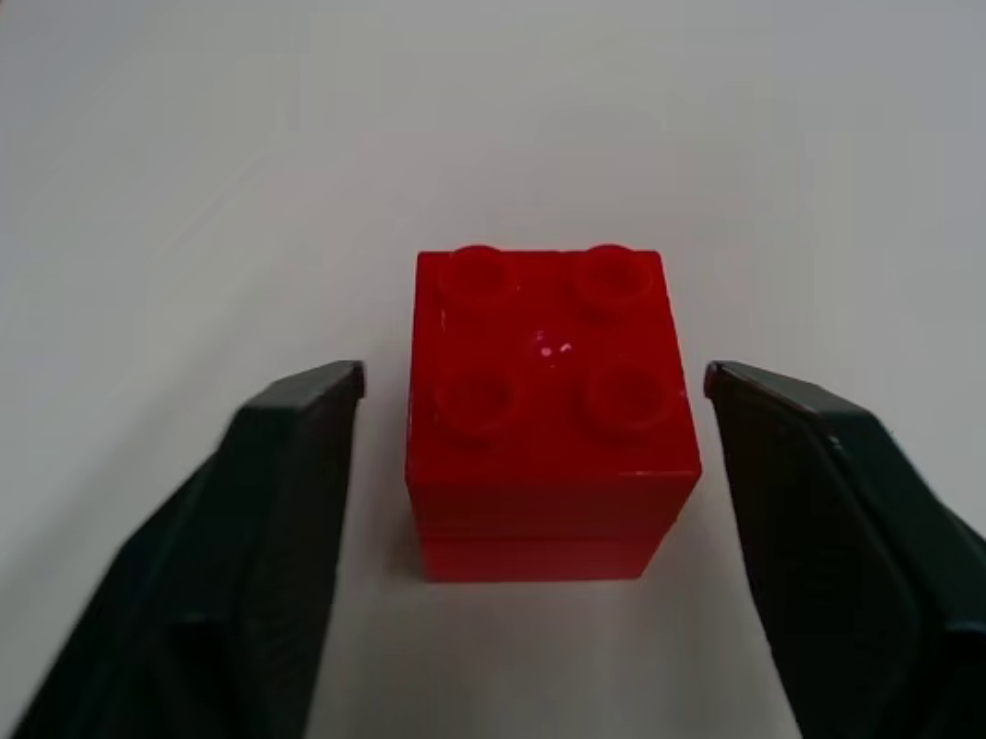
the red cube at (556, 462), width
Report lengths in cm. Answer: About 3.1 cm.
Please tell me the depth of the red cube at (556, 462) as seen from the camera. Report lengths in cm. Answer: 7.9 cm or so.
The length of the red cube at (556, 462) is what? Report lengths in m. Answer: It's 0.044 m long.
